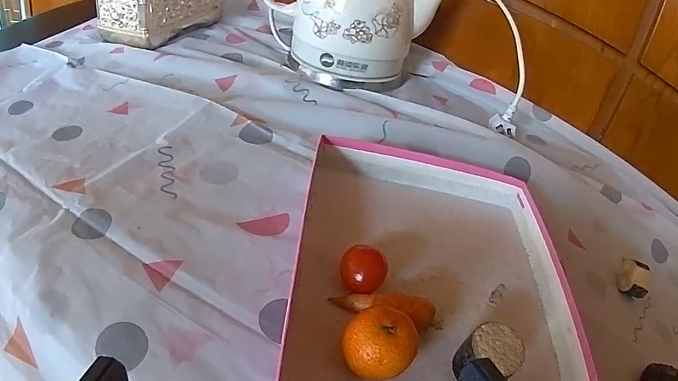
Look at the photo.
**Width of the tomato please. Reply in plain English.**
Measured across, the tomato comes to 2.9 cm.

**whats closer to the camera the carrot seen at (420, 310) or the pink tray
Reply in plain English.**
When the carrot seen at (420, 310) and the pink tray are compared by distance to the camera, the closer is the carrot.

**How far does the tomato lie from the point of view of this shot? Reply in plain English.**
Looking through the camera, the tomato is about 24.1 cm away.

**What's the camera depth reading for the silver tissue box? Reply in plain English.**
The range from the camera to the silver tissue box is 46.1 cm.

